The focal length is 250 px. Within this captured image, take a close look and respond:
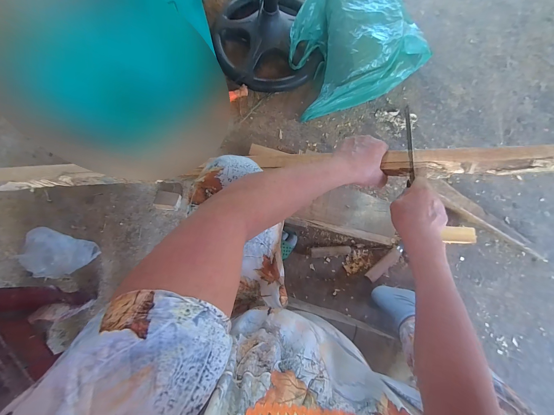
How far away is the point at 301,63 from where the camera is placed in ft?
2.67

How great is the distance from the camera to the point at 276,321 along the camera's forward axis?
27.3 cm

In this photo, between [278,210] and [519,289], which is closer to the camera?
[278,210]

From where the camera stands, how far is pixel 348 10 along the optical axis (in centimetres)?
77.4

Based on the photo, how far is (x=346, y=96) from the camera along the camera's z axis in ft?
2.57

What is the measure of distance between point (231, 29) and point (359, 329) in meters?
1.03

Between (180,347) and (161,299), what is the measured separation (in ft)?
0.12

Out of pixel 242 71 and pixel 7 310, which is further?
pixel 242 71

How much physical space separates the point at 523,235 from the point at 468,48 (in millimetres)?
709

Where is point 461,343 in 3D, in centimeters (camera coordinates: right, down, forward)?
(20.3, 15.0, 27.5)

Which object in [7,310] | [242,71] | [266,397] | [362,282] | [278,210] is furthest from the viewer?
[242,71]

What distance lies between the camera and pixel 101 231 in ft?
2.36

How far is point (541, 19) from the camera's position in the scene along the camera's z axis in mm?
1002

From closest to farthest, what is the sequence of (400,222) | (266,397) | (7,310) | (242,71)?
(266,397)
(400,222)
(7,310)
(242,71)

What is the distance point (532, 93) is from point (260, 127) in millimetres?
1013

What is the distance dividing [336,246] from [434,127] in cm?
54.2

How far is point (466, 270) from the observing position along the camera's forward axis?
750 millimetres

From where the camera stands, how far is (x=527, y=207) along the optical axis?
2.677ft

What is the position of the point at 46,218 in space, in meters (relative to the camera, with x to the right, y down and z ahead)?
(-0.656, 0.031, 0.712)

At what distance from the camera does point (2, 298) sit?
0.48 metres

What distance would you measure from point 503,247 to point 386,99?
0.60m

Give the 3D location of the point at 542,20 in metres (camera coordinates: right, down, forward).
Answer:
(1.063, -0.749, 1.002)

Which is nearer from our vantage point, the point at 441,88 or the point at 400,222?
the point at 400,222
